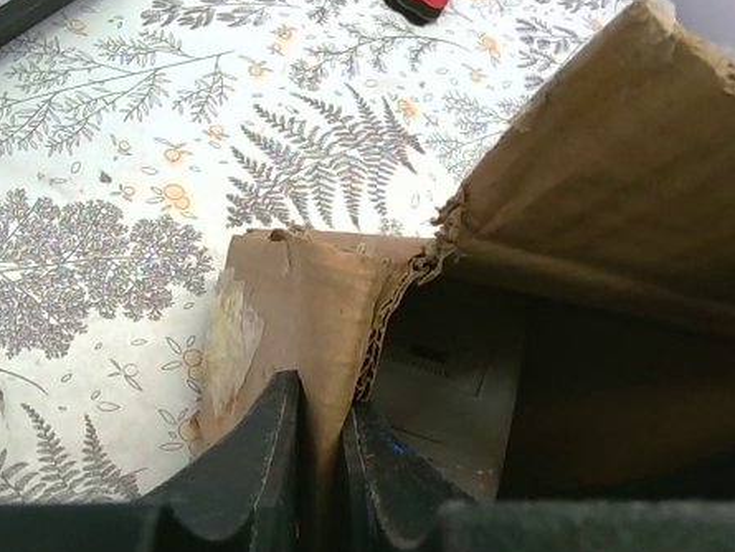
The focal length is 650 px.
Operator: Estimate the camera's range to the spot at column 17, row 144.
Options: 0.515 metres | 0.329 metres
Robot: 0.329 metres
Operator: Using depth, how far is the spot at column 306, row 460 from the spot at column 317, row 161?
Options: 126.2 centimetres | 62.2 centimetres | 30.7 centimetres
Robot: 30.7 centimetres
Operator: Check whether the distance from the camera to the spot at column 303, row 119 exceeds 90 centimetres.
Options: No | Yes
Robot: No
